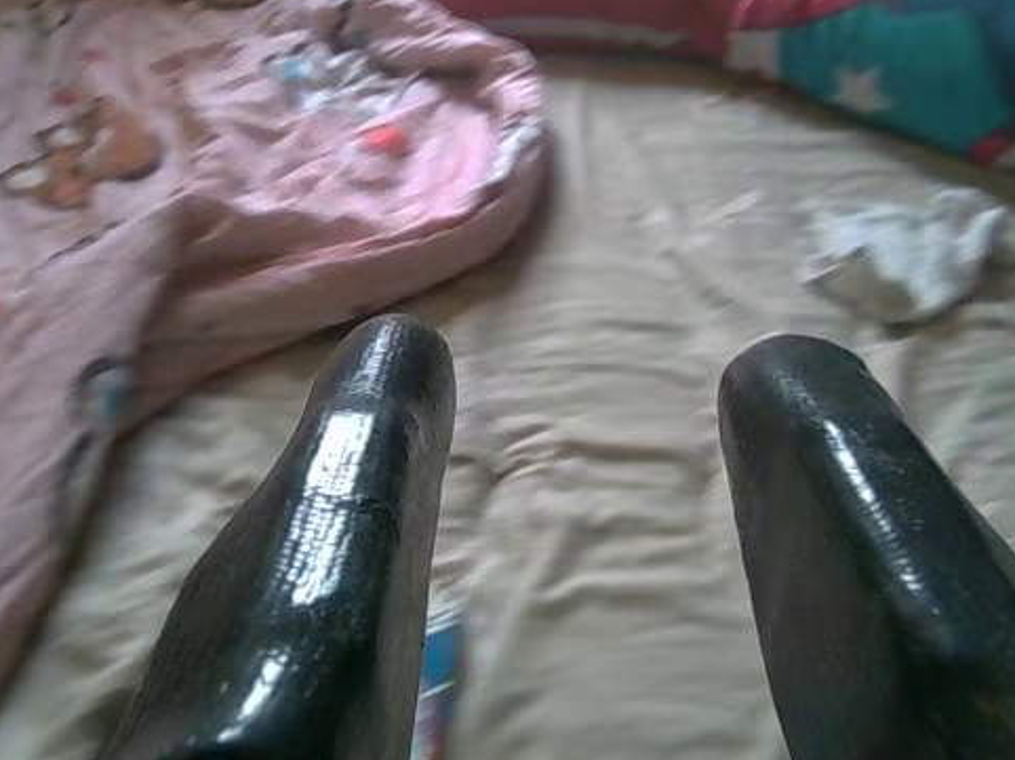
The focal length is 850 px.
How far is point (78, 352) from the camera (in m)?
0.566
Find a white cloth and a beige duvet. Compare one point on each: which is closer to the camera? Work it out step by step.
White cloth: at (896, 262), depth ≈ 71.4 cm
Beige duvet: at (615, 710), depth ≈ 44.3 cm
Depths: 44.3 < 71.4
Answer: beige duvet
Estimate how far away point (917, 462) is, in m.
0.073
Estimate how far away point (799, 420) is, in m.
0.081
